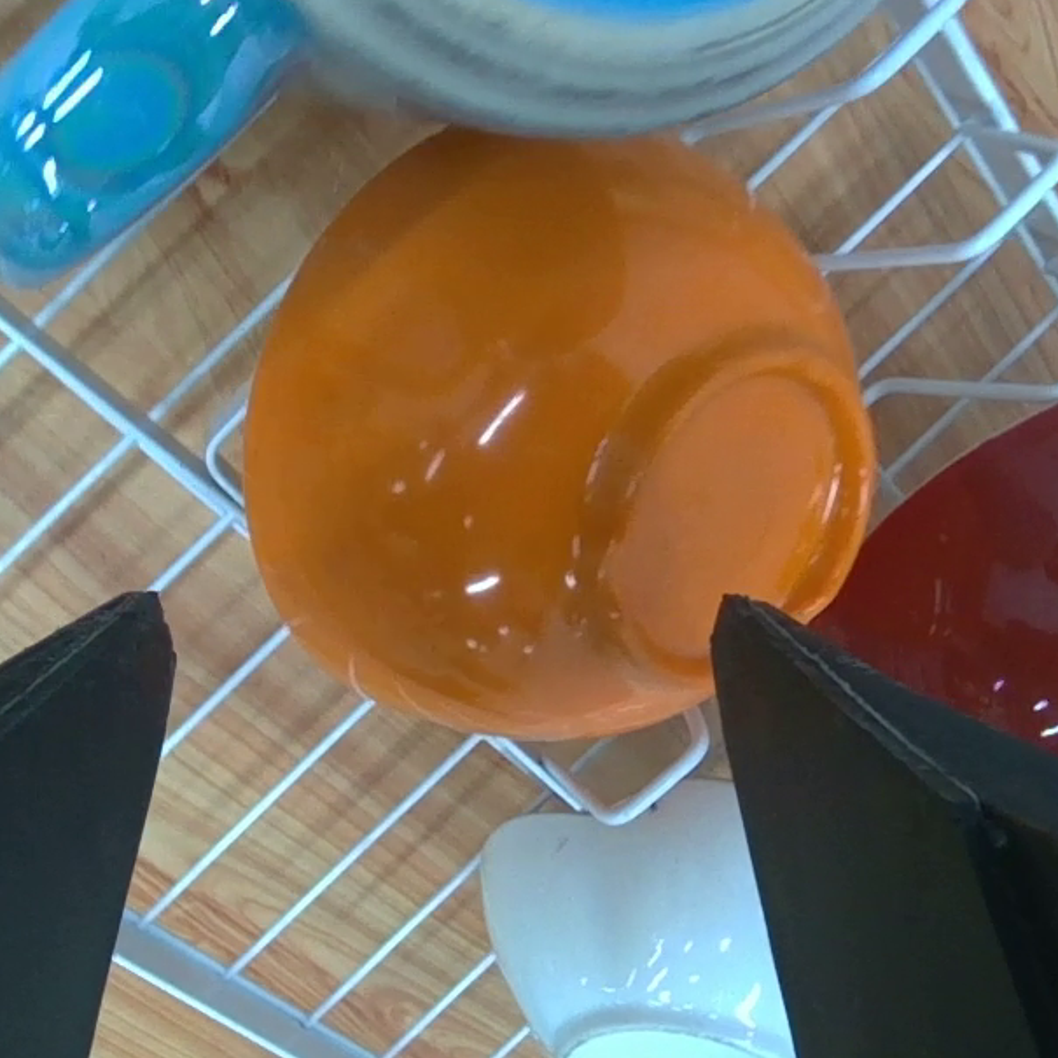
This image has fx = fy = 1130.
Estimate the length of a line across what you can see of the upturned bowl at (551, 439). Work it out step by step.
True size ≈ 9.9 cm
Edge pixels: (243, 424), (874, 452)
Size in the image = √((874 - 243)² + (452 - 424)²) = 632 px
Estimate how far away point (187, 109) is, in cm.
10.9
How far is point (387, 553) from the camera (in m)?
0.17
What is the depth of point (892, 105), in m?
0.29
